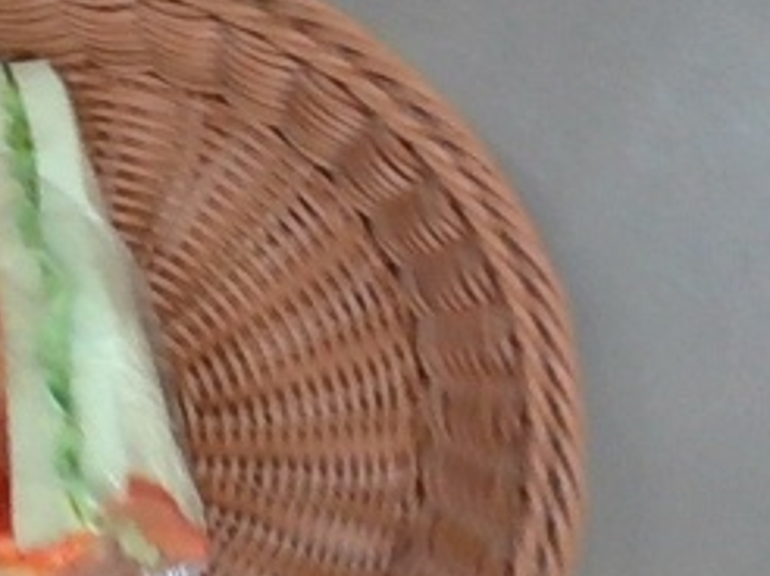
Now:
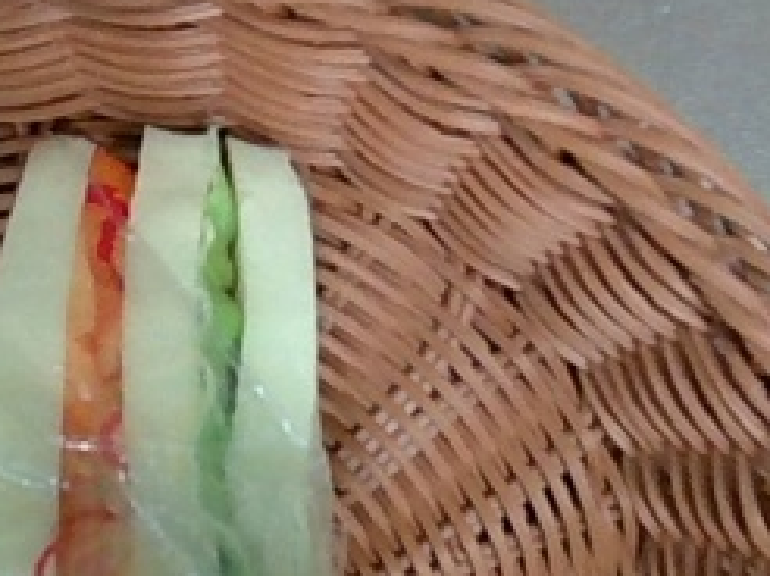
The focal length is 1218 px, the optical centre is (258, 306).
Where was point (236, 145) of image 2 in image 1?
[14, 66]
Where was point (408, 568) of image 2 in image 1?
[224, 288]
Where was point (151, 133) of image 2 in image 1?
out of view
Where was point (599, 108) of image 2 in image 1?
out of view
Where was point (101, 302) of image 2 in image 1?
out of view
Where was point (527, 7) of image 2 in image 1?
out of view
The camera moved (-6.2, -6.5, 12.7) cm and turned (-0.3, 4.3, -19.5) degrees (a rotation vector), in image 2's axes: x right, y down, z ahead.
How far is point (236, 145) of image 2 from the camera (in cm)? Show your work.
Match in image 1: (14, 66)
Lens distortion: small
Corrected for the turn = (14, 66) rotated by (0.3, -4.3, 19.5) degrees = (16, -29)
Disparity in x = 16 - 236 = -220 px
Pixels from centre = 16 - 258 = -242 px
Depth = (focal length · move right - pixels from centre · move ahead) / disparity = (1218 · (-6.2) - (-242) · 12.7) / (-220) = (-7551.6 - (-3073.4)) / (-220) = -4478.2 / (-220) = 20.4 cm
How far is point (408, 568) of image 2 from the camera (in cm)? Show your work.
Match in image 1: (224, 288)
Lens distortion: small
Corrected for the turn = (224, 288) rotated by (0.3, -4.3, 19.5) degrees = (143, 256)
Disparity in y = 256 - 568 = -312 px
Pixels from centre = 256 - 306 = -50 px
Depth = (focal length · move down - pixels from centre · move ahead) / disparity = (1218 · (-6.5) - (-50) · 12.7) / (-312) = (-7917 - (-635)) / (-312) = -7282 / (-312) = 23.3 cm
